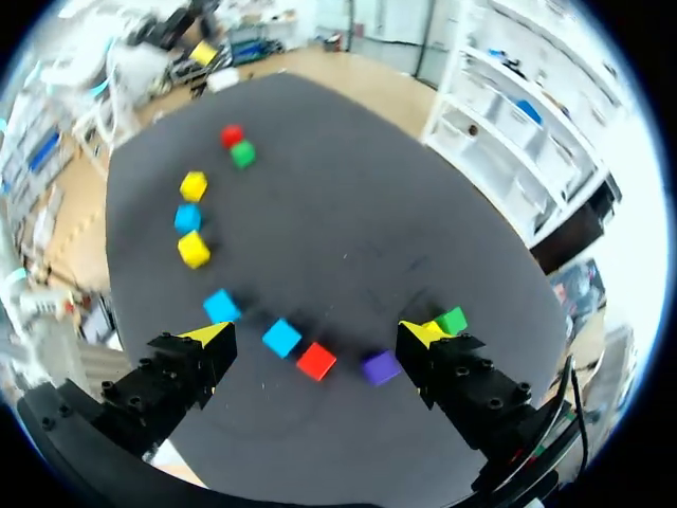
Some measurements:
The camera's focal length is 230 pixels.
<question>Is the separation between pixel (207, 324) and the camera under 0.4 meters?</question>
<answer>yes</answer>
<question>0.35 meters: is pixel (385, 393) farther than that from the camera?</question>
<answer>no</answer>
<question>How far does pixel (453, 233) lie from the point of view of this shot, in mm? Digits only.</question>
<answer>324</answer>
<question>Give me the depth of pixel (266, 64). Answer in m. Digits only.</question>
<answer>2.293</answer>
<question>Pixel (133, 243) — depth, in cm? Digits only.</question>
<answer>28.0</answer>
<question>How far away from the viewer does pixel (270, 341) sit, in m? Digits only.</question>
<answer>0.211</answer>
